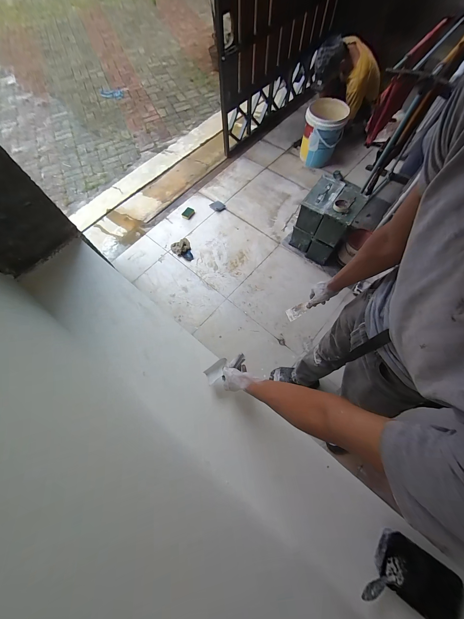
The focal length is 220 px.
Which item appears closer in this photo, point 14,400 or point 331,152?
point 14,400

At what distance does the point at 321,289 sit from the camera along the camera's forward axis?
70.5 cm

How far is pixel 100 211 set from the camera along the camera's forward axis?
2.259 metres

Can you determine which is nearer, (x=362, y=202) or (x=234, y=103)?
(x=362, y=202)

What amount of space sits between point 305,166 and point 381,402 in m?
2.310

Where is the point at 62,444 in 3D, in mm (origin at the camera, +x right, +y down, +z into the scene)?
(-460, 366, 598)

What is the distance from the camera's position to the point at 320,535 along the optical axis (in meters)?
0.606

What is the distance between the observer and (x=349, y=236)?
1.607 meters

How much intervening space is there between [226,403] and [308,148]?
7.525ft

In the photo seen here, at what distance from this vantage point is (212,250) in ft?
5.675

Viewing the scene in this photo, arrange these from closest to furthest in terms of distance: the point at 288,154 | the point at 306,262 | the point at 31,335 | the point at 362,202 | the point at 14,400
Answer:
the point at 14,400
the point at 31,335
the point at 362,202
the point at 306,262
the point at 288,154

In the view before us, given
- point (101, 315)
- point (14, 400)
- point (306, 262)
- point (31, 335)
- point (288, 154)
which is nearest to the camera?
point (14, 400)

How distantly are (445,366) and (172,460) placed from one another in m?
0.728

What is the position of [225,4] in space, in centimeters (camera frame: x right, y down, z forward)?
(-4.4, -199.9, 144.6)

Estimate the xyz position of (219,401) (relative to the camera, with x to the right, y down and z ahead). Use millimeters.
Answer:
(-46, 337, 810)

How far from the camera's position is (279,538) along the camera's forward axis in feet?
1.907

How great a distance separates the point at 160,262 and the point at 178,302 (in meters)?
0.385

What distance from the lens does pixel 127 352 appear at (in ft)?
2.700

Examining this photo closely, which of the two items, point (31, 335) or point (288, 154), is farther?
point (288, 154)

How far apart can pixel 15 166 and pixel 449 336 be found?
1.232 m

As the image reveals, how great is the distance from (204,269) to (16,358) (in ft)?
3.853

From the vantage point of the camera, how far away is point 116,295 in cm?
94.1

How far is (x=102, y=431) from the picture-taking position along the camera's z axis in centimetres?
66.4
